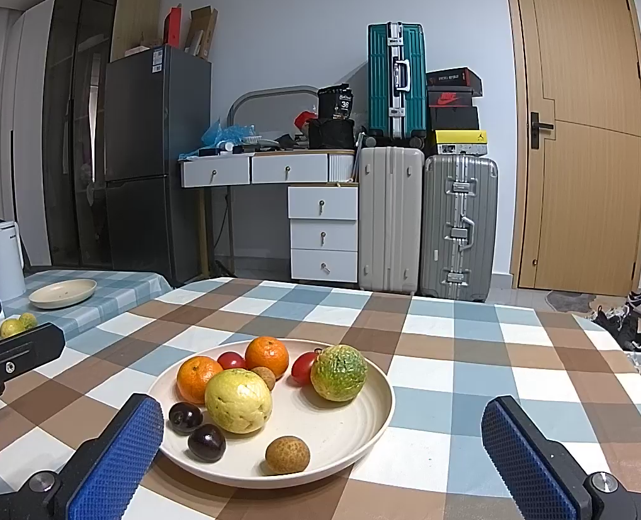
(1) Of the two, the mottled green-orange citrus at x=338, y=372 and the brown longan at x=288, y=454, which is closest to the camera?
Solution: Out of the mottled green-orange citrus at x=338, y=372 and the brown longan at x=288, y=454, closest to the camera is the brown longan.
(2) Tell me the distance between the mottled green-orange citrus at x=338, y=372 and the surface at x=602, y=140. Measure in meters.
Solution: The 3D distance between the mottled green-orange citrus at x=338, y=372 and the surface at x=602, y=140 comes to 2.530 m.
(3) What's the depth of the surface at x=610, y=357 in this frame? Measure in meters.
Solution: The photo places the surface at x=610, y=357 at a depth of 0.371 m.
(4) Give the 3D distance separating the yellow-green guava at x=239, y=400 and the brown longan at x=288, y=454. Measure in meters.
Solution: Taking depth into account, the yellow-green guava at x=239, y=400 and the brown longan at x=288, y=454 are 0.054 m apart.
(5) What is the distance between the camera and the yellow-green guava at x=239, y=400? Measure in meters.
Solution: From the lens, the yellow-green guava at x=239, y=400 is about 0.254 m away.
(6) Camera-to-surface at x=304, y=249 range? Measure in meters.
Solution: The surface at x=304, y=249 sits 2.010 m from the camera.
(7) Figure out whether the surface at x=457, y=485 or the surface at x=602, y=140 is nearer the camera.
Solution: Out of the surface at x=602, y=140 and the surface at x=457, y=485, closest to the camera is the surface at x=457, y=485.
